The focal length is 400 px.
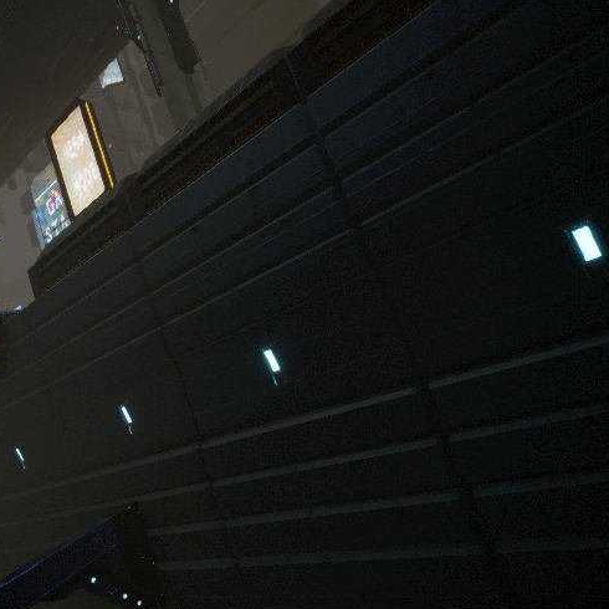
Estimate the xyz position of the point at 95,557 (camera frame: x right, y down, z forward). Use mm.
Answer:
(-5181, 6204, 10315)

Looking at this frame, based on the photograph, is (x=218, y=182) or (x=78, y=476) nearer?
(x=218, y=182)

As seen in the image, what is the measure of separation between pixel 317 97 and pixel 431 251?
3.75 metres

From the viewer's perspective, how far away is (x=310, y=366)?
8.57m

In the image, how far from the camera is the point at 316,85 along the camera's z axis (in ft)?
26.2

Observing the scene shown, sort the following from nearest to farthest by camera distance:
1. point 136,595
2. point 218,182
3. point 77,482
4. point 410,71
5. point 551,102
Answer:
point 551,102 → point 410,71 → point 218,182 → point 136,595 → point 77,482

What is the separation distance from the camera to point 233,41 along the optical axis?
21.0 meters

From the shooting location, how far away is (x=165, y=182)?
1040 cm

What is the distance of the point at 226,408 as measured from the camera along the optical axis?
32.3 ft

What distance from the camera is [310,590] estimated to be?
8941 mm

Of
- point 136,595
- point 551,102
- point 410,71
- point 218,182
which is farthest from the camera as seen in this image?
point 136,595

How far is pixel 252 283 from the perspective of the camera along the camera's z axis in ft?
28.9

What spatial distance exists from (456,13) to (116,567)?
1421cm

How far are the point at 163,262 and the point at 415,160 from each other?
6638mm

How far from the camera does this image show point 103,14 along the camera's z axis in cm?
1563

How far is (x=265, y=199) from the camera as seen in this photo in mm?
8397

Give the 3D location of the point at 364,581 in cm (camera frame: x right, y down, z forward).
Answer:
(118, 540, 826)

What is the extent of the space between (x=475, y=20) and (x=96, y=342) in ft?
39.4

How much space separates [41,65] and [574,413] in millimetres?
23161

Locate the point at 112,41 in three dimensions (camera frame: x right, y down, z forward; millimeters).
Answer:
(-8804, -12080, 17347)

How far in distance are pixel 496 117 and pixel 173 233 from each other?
7509 millimetres

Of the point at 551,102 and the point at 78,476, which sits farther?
the point at 78,476
